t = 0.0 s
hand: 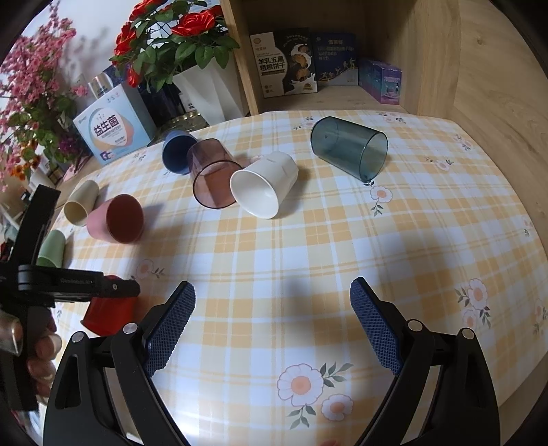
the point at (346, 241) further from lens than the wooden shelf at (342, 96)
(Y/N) N
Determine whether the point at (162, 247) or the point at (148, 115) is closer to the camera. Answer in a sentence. Of the point at (162, 247) and the point at (148, 115), the shallower in depth is the point at (162, 247).
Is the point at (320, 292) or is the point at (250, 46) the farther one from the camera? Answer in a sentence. Comparing the point at (320, 292) with the point at (250, 46), the object at greater depth is the point at (250, 46).
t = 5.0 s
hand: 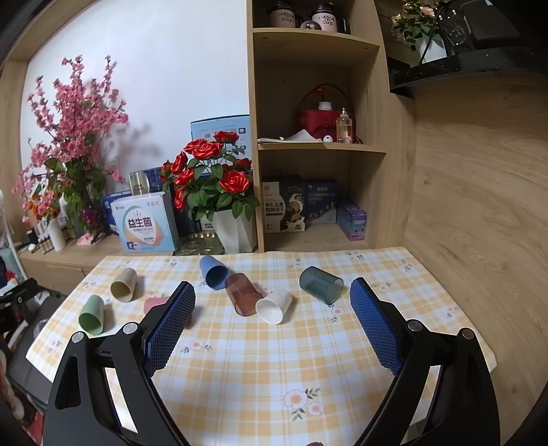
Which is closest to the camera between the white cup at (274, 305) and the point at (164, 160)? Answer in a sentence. The white cup at (274, 305) and the point at (164, 160) differ in depth, and the closer of them is the white cup at (274, 305).
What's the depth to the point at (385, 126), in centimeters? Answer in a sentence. The point at (385, 126) has a depth from the camera of 53.9 centimeters.
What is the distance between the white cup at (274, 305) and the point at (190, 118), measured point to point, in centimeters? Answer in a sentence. Between the white cup at (274, 305) and the point at (190, 118), the distance is 86.3 centimeters.
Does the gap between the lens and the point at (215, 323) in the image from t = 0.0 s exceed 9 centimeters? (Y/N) Y
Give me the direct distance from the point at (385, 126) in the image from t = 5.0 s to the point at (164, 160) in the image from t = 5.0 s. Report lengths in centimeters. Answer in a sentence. The Euclidean distance from the point at (385, 126) in the image from t = 5.0 s to the point at (164, 160) in the image from t = 5.0 s measures 95.1 centimeters.
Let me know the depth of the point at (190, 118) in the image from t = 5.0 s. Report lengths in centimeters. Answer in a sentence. The camera sees the point at (190, 118) in the image from t = 5.0 s at a depth of 82.9 centimeters.
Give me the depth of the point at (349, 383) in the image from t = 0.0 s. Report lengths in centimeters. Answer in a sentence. The camera sees the point at (349, 383) in the image from t = 0.0 s at a depth of 13.1 centimeters.
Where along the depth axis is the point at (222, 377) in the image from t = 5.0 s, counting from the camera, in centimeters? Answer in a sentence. The camera is separated from the point at (222, 377) in the image from t = 5.0 s by 30.2 centimeters.
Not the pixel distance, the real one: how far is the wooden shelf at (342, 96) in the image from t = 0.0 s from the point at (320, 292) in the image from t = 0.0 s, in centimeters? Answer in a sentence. The wooden shelf at (342, 96) in the image from t = 0.0 s and the point at (320, 292) in the image from t = 0.0 s sit about 58.1 centimeters from each other.
